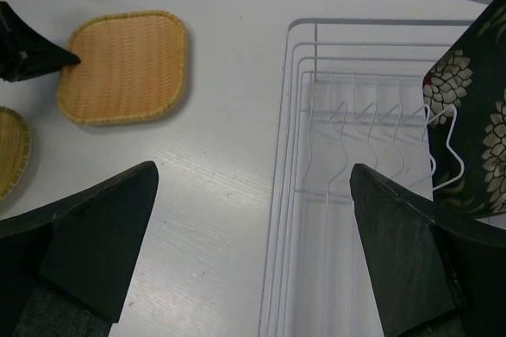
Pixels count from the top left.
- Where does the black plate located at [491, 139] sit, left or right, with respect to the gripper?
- right
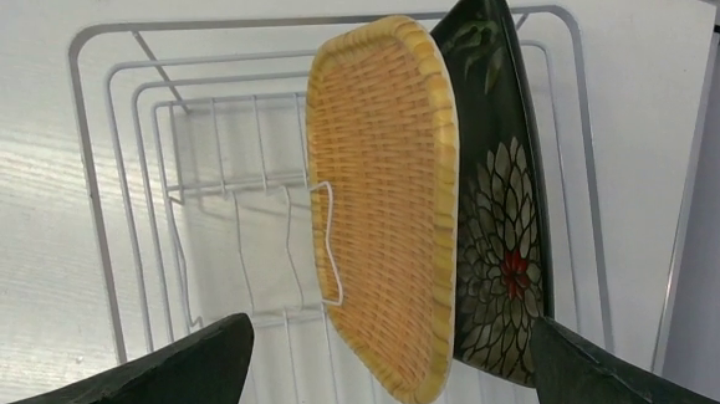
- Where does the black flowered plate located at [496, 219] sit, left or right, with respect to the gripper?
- right
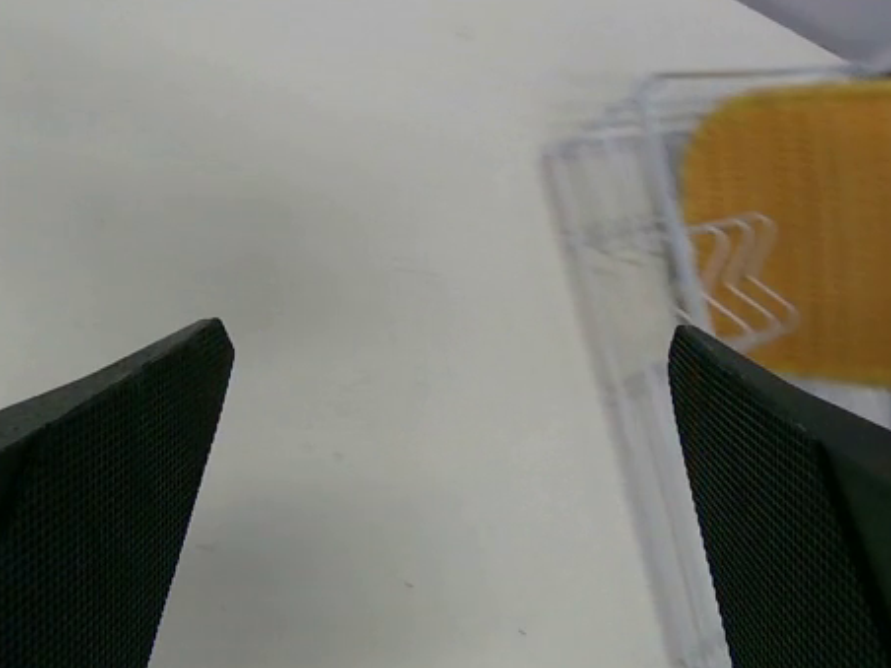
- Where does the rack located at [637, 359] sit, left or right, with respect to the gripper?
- right
